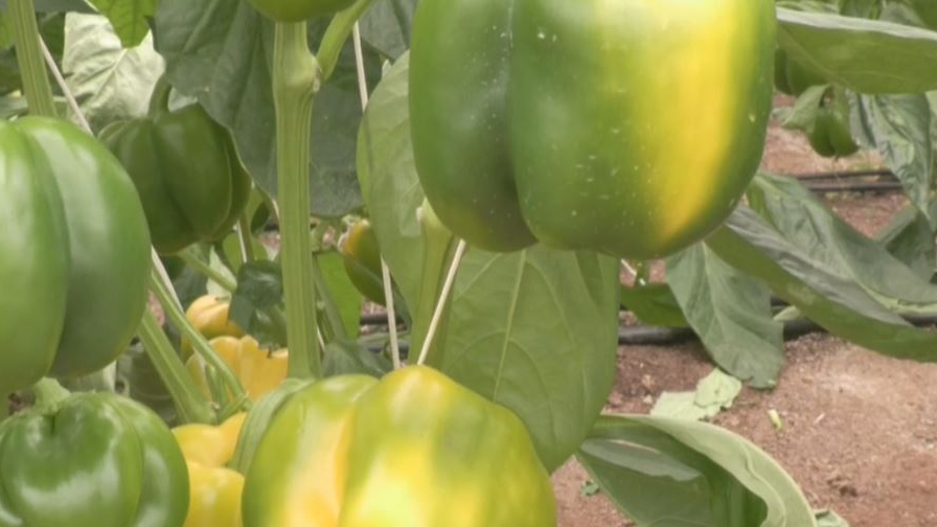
[request] Which is closer: the plant stem at 297,193, the green bell pepper at 593,87?
[reply] green bell pepper
[request] Distance from the green leaf at 837,295 to the large green leaf at 243,86? (in centimetres) A rough figure will do. Leave out the unit.
[reply] 18
